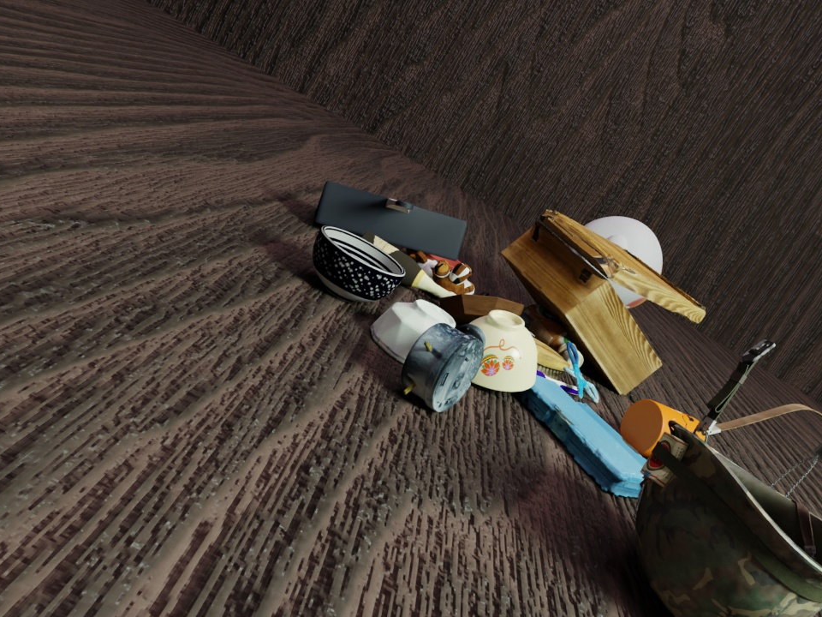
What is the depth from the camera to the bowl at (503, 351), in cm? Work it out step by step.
Edges: (504, 310), (504, 392)
True size parallel to the image plane ~ 10.6 cm
Size in the image = 392 - 310 = 82 px
Focal length ~ 790 px
Depth = focal length * true size / size in the image = 790 * 10.6 / 82 = 102.1 cm
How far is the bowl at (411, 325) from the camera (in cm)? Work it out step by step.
Edges: (379, 347), (439, 306)
True size parallel to the image plane ~ 8.7 cm
Size in the image = sqrt((439 - 379)**2 + (347 - 306)**2) = 73 px
Depth = focal length * true size / size in the image = 790 * 8.7 / 73 = 94.2 cm
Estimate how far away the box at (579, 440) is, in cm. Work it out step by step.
Edges: (531, 387), (640, 490)
True size parallel to the image plane ~ 19.4 cm
Size in the image = sqrt((640 - 531)**2 + (490 - 387)**2) = 150 px
Depth = focal length * true size / size in the image = 790 * 19.4 / 150 = 102.2 cm
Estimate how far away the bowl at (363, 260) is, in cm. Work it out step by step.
Edges: (317, 232), (400, 284)
True size parallel to the image plane ~ 12.5 cm
Size in the image = sqrt((400 - 317)**2 + (284 - 232)**2) = 98 px
Depth = focal length * true size / size in the image = 790 * 12.5 / 98 = 100.8 cm
